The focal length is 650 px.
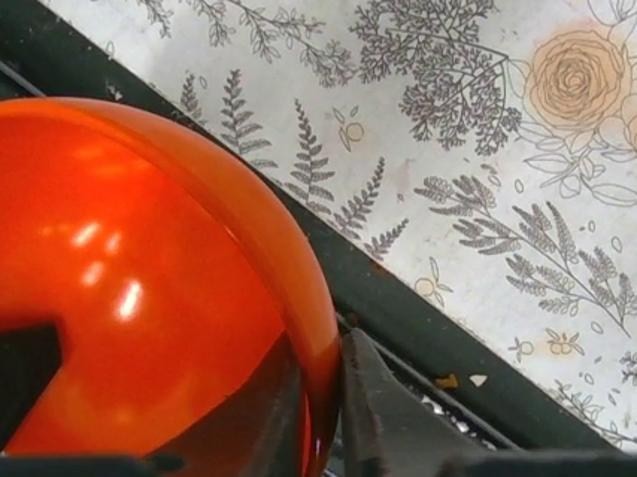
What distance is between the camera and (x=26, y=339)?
0.565 ft

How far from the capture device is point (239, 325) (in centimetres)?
16.6

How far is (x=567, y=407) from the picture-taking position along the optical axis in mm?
281

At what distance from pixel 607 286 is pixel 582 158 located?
0.055 m

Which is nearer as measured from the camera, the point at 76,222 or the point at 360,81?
the point at 76,222

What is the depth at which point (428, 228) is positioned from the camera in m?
0.275

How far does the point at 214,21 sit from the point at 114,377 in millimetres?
159

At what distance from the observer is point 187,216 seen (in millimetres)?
163

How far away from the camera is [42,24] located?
286mm

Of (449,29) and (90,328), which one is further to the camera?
(449,29)

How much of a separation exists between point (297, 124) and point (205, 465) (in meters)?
0.215

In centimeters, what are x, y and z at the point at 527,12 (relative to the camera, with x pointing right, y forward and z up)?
(8.2, 25.5, 8.8)

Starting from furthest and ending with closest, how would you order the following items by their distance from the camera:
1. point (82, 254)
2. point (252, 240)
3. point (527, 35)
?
point (527, 35) → point (82, 254) → point (252, 240)

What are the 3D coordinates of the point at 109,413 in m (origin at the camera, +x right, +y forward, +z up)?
(-0.058, 0.179, -0.049)

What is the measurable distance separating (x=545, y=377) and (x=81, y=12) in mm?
255

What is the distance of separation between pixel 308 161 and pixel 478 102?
74 millimetres

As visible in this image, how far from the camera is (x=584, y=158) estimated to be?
262 mm

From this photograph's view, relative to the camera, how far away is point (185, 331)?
175mm

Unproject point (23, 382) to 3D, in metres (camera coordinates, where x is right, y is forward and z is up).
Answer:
(-0.079, 0.172, -0.039)

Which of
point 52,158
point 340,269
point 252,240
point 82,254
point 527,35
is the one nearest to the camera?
point 252,240

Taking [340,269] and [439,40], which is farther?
[340,269]

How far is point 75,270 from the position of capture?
174 millimetres

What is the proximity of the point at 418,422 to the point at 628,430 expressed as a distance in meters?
0.234
